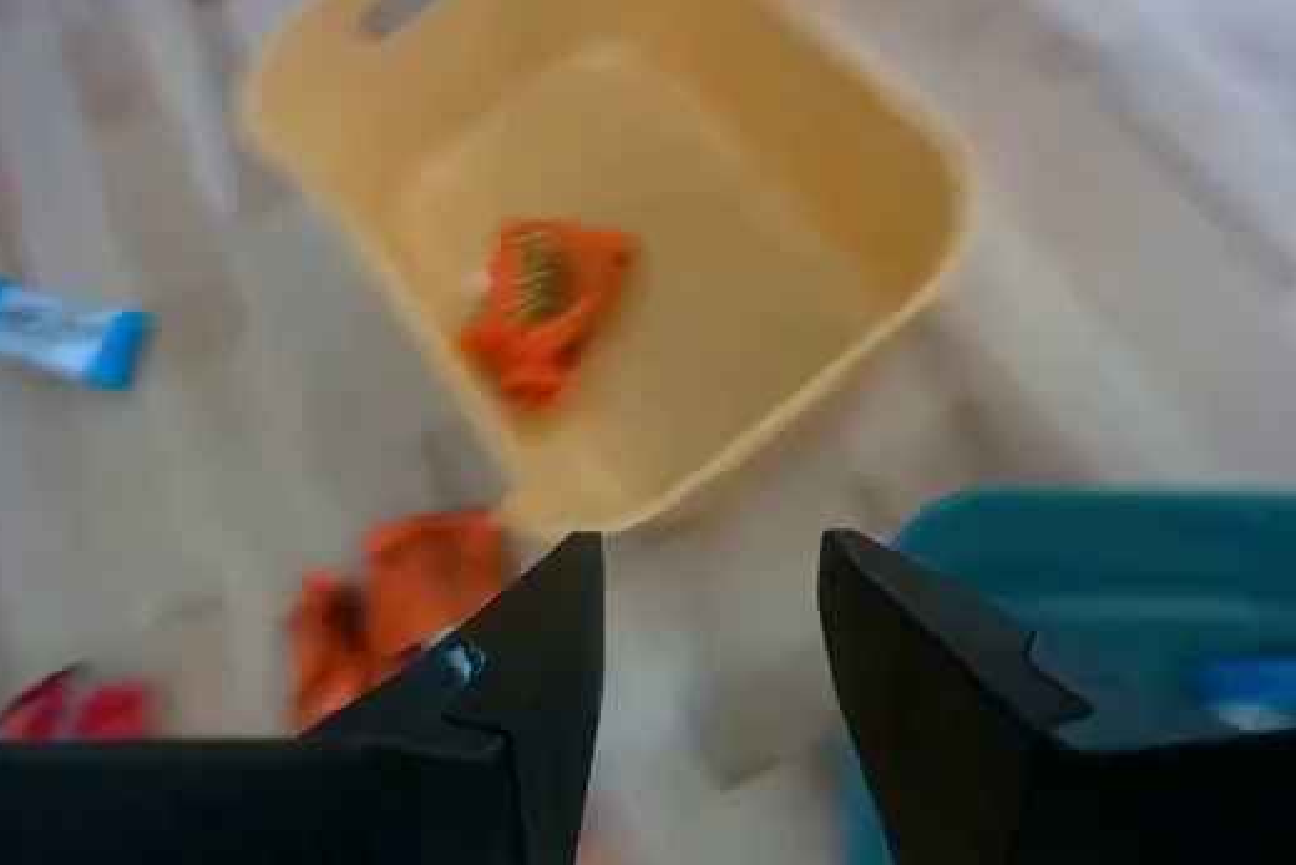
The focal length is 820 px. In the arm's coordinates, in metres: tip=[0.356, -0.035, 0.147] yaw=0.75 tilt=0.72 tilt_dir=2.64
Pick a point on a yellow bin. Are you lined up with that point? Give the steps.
Yellow bin: pixel (861, 143)
Where the gripper would land if it went straight down: (821, 645)
Gap right in the picture ~ 0.023 m
Gap up in the picture ~ 0.132 m
Picture right, in the arm's axes = (cos(yaw), sin(yaw)) = (cos(0.75), sin(0.75)) = (0.732, 0.682)
Picture up, in the arm's axes = (-sin(yaw), cos(yaw)) = (-0.682, 0.732)
Move = gap right * picture right + gap up * picture up = 0.023 * (0.732, 0.682) + 0.132 * (-0.682, 0.732) = (-0.073, 0.112) m
Target = tip + move = (0.356, -0.035) + (-0.073, 0.112) = (0.283, 0.077) m
Distance to move = sqrt((-0.073)**2 + 0.112**2) = 0.134 m
Lined up (within 0.02 m)? 0.134 >= 0.02, so no
